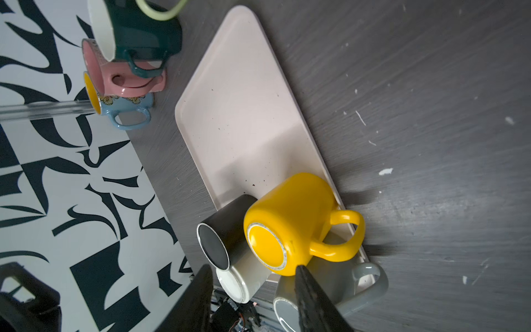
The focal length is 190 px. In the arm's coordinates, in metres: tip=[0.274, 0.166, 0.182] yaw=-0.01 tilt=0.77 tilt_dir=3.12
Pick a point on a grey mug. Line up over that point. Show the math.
Grey mug: at (338, 277)
Spot straight below the gripper: (358, 164)
Error right in the picture ~ 0.020 m (as if seen from straight overhead; perspective puts the point's pixel left of the landing spot)
Error up in the picture ~ -0.101 m
Picture right, in the arm's axes = (cos(yaw), sin(yaw)) = (cos(-0.01), sin(-0.01)) = (1.000, -0.010)
Picture up, in the arm's axes = (-sin(yaw), cos(yaw)) = (0.010, 1.000)
Move = error right * picture right + error up * picture up = 0.020 * (1.000, -0.010) + (-0.101) * (0.010, 1.000) = (0.019, -0.101) m
Goal = tip + move = (0.274, 0.166) + (0.019, -0.101) = (0.293, 0.065) m
Distance to move = sqrt(0.019**2 + (-0.101)**2) = 0.103 m
Lined up before moving (within 0.02 m)? 0.103 >= 0.02, so no
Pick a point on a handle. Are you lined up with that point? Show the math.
Handle: at (334, 253)
Spot straight below the gripper: (358, 164)
Error right in the picture ~ 0.016 m (as if seen from straight overhead; perspective puts the point's pixel left of the landing spot)
Error up in the picture ~ -0.047 m
Picture right, in the arm's axes = (cos(yaw), sin(yaw)) = (cos(-0.01), sin(-0.01)) = (1.000, -0.010)
Picture up, in the arm's axes = (-sin(yaw), cos(yaw)) = (0.010, 1.000)
Move = error right * picture right + error up * picture up = 0.016 * (1.000, -0.010) + (-0.047) * (0.010, 1.000) = (0.016, -0.047) m
Goal = tip + move = (0.274, 0.166) + (0.016, -0.047) = (0.290, 0.119) m
Distance to move = sqrt(0.016**2 + (-0.047)**2) = 0.050 m
Lined up (within 0.02 m)? 0.050 >= 0.02, so no
